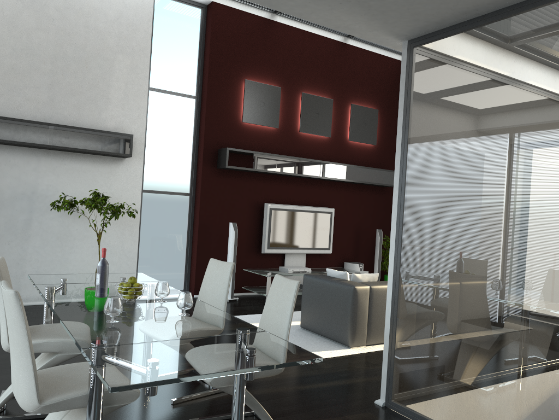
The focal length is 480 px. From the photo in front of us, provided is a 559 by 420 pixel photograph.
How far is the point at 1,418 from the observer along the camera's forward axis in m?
2.94

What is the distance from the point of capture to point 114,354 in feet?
6.71

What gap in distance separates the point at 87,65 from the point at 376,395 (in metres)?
5.40

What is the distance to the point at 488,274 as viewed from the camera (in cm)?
293

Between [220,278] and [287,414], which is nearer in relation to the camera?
[287,414]

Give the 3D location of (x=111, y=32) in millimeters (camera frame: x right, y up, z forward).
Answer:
(-2279, 2405, 6571)

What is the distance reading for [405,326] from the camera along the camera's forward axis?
3451 millimetres

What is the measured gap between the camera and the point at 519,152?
281 centimetres

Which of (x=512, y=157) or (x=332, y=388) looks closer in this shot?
(x=512, y=157)

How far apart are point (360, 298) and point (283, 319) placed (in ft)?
7.35

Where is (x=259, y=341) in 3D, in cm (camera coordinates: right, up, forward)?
(-10, -65, 239)

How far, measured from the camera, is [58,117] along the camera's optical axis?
20.5 ft

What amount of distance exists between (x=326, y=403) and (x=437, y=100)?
230 centimetres

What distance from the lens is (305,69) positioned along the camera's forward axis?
833 cm

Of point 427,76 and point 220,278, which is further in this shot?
point 220,278

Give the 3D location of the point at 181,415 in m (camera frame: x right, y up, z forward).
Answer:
(-0.65, -1.35, 3.19)

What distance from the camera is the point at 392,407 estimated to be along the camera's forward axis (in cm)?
351

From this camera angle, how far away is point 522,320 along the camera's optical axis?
2.74 metres

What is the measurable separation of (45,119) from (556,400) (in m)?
6.12

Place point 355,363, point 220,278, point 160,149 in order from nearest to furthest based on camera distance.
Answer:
point 220,278
point 355,363
point 160,149

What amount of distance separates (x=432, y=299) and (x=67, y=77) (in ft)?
17.6

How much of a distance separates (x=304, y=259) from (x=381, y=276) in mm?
1964

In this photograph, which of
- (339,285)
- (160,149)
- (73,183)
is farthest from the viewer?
(160,149)
